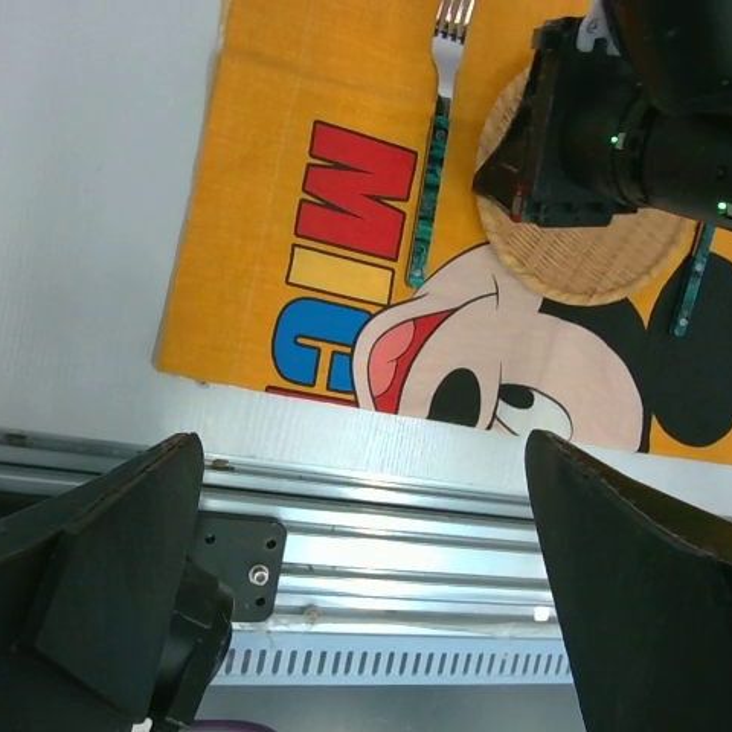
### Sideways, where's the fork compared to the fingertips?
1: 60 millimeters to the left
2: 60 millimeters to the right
2: 60 millimeters to the right

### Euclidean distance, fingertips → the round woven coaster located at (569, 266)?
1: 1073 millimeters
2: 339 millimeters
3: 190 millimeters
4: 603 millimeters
2: 339 millimeters

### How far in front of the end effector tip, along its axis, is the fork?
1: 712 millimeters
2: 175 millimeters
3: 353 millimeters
3: 353 millimeters

